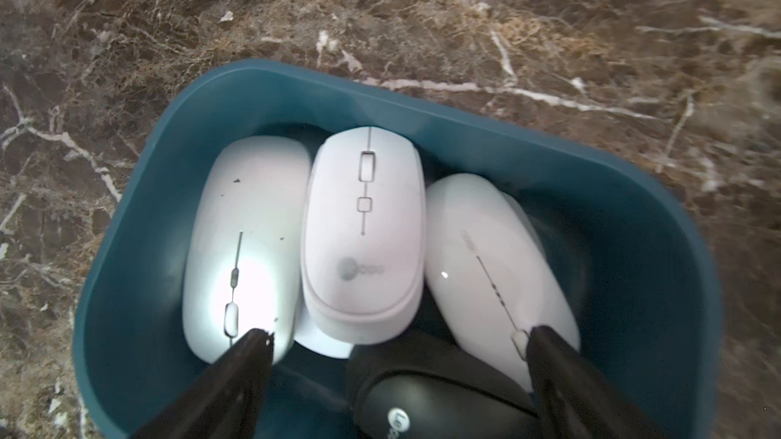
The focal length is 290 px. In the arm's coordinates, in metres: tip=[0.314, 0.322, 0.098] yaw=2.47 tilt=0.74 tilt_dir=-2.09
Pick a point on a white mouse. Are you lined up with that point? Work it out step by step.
White mouse: at (492, 283)
Going straight down, the gripper lands at: (408, 322)
Error right in the picture ≈ 0.041 m
Error up in the picture ≈ 0.016 m
Picture right, in the arm's axes = (cos(yaw), sin(yaw)) = (cos(2.47), sin(2.47)) = (-0.783, 0.622)
Picture up, in the arm's axes = (-sin(yaw), cos(yaw)) = (-0.622, -0.783)
Move = error right × picture right + error up × picture up = 0.041 × (-0.783, 0.622) + 0.016 × (-0.622, -0.783) = (-0.042, 0.013) m
Goal = tip + move = (0.314, 0.322) + (-0.042, 0.013) = (0.272, 0.335) m
Distance to move = √((-0.042)² + 0.013²) = 0.044 m
Lined up (within 0.02 m)? 0.044 ≥ 0.02, so no
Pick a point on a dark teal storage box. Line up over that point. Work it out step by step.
Dark teal storage box: at (649, 307)
Going straight down, the gripper lands at: (408, 322)
Error right in the picture ≈ 0.106 m
Error up in the picture ≈ 0.008 m
Picture right, in the arm's axes = (cos(yaw), sin(yaw)) = (cos(2.47), sin(2.47)) = (-0.783, 0.622)
Picture up, in the arm's axes = (-sin(yaw), cos(yaw)) = (-0.622, -0.783)
Move = error right × picture right + error up × picture up = 0.106 × (-0.783, 0.622) + 0.008 × (-0.622, -0.783) = (-0.088, 0.060) m
Goal = tip + move = (0.314, 0.322) + (-0.088, 0.060) = (0.226, 0.382) m
Distance to move = √((-0.088)² + 0.060²) = 0.107 m
Lined up before the move (within 0.02 m)? 0.107 ≥ 0.02, so no
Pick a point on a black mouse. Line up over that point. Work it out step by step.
Black mouse: at (422, 390)
Going straight down, the gripper lands at: (408, 322)
Error right in the picture ≈ 0.007 m
Error up in the picture ≈ -0.025 m
Picture right, in the arm's axes = (cos(yaw), sin(yaw)) = (cos(2.47), sin(2.47)) = (-0.783, 0.622)
Picture up, in the arm's axes = (-sin(yaw), cos(yaw)) = (-0.622, -0.783)
Move = error right × picture right + error up × picture up = 0.007 × (-0.783, 0.622) + (-0.025) × (-0.622, -0.783) = (0.010, 0.024) m
Goal = tip + move = (0.314, 0.322) + (0.010, 0.024) = (0.324, 0.346) m
Distance to move = √(0.010² + 0.024²) = 0.026 m
Lined up before the move (within 0.02 m)? 0.026 ≥ 0.02, so no
